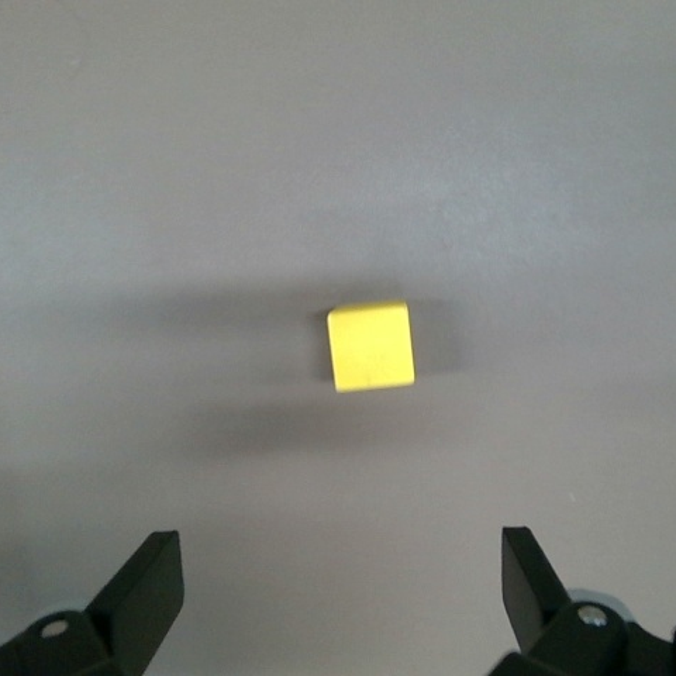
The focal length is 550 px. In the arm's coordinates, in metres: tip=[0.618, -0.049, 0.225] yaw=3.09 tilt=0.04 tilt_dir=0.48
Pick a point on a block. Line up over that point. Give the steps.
Block: at (371, 348)
Going straight down, the gripper lands at: (371, 380)
Offset right in the image ≈ 0.001 m
Offset up in the image ≈ 0.030 m
Image right, in the arm's axes = (cos(yaw), sin(yaw)) = (cos(3.09), sin(3.09)) = (-0.999, 0.052)
Image up, in the arm's axes = (-sin(yaw), cos(yaw)) = (-0.052, -0.999)
Move = offset right · image right + offset up · image up = 0.001 · (-0.999, 0.052) + 0.030 · (-0.052, -0.999) = (-0.003, -0.030) m
New position = tip + move = (0.618, -0.049) + (-0.003, -0.030) = (0.615, -0.079) m
Distance to move = √((-0.003)² + (-0.030)²) = 0.030 m
Lined up already (within 0.02 m)? 0.030 ≥ 0.02, so no
